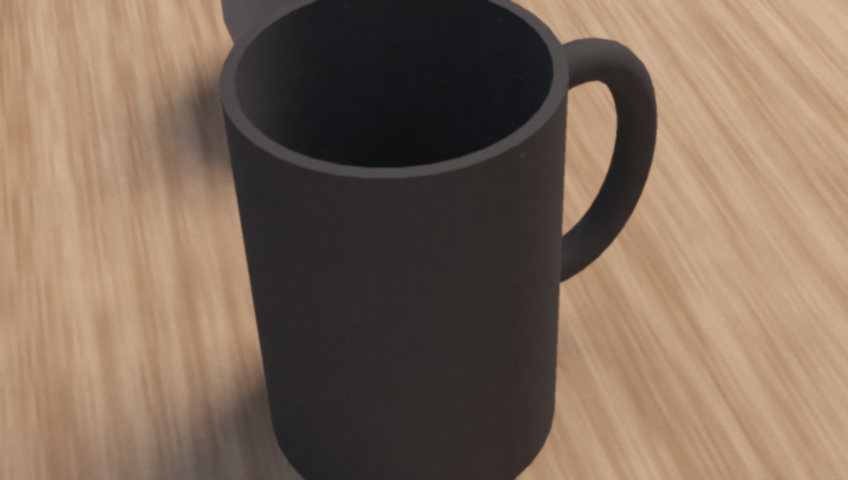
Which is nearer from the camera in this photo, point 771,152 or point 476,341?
point 476,341

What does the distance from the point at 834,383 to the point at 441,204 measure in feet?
0.45

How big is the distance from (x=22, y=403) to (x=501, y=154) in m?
0.16

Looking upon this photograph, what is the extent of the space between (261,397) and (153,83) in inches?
5.82

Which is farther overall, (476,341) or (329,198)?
(476,341)

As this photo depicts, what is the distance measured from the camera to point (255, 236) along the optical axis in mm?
288

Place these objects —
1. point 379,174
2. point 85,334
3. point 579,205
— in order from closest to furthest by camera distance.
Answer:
point 379,174 < point 85,334 < point 579,205

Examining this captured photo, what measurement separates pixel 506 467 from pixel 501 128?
0.257 feet

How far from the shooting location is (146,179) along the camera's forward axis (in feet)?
1.38

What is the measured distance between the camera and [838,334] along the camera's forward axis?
362 millimetres

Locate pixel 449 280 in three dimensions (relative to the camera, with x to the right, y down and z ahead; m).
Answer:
(0.005, 0.008, 0.277)

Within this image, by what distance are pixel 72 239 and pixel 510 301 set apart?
163 mm

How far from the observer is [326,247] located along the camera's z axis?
10.72 inches

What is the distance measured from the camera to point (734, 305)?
0.37 metres

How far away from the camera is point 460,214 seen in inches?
10.49

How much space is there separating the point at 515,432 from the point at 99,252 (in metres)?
0.14

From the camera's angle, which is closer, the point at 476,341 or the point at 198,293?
the point at 476,341

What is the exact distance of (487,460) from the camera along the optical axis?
31.8cm

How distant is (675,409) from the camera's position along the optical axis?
344 mm

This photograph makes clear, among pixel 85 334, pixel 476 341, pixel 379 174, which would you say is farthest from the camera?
pixel 85 334

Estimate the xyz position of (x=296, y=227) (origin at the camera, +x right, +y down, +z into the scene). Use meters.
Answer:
(-0.025, -0.002, 0.273)

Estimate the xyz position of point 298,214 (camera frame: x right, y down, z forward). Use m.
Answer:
(-0.024, -0.005, 0.270)

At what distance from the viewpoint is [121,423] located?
0.35 m
